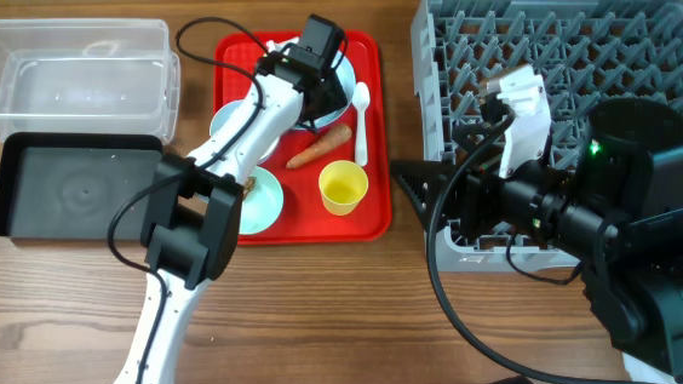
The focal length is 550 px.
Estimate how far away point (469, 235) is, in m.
0.472
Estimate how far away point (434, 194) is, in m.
0.459
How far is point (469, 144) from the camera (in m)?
0.555
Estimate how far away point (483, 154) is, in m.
0.465
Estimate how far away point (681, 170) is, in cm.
34.2
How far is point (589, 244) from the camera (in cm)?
40.9
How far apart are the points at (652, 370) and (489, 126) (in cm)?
25.2
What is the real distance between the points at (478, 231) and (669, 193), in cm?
15.0
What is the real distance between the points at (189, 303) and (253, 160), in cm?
17.7
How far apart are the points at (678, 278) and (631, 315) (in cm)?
3.7
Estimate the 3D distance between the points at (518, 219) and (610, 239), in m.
0.071
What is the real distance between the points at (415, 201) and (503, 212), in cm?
7.6
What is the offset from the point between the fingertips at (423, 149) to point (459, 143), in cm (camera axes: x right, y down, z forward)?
4.1, -0.8, 1.8
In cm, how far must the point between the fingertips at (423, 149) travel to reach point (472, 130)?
5.2
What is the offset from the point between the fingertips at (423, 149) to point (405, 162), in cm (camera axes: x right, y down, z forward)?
-2.7, 1.7, -4.4
